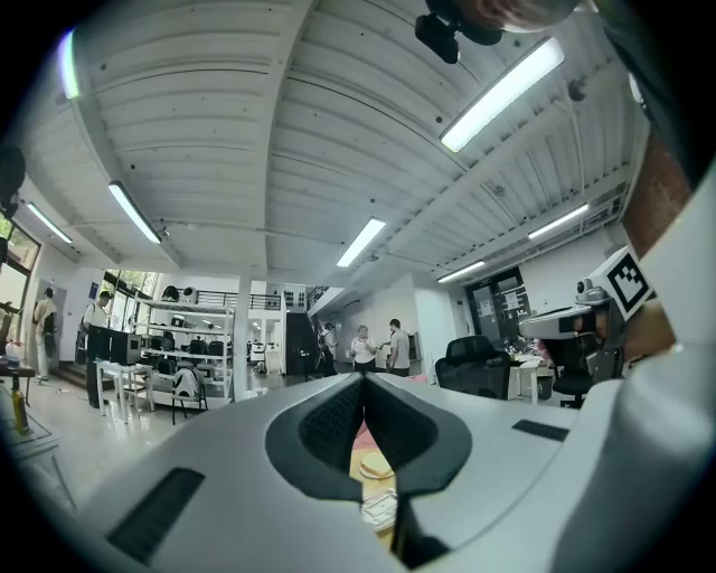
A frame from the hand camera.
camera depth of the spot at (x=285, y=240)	260.3 cm
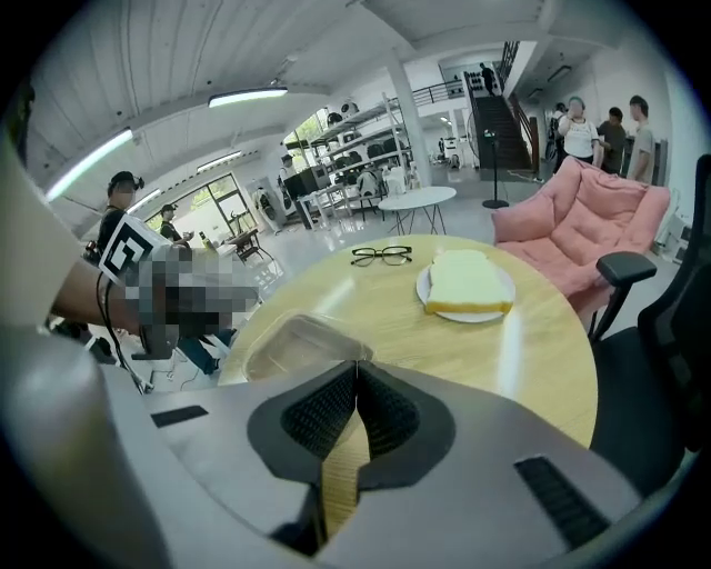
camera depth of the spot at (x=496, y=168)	173.3 cm
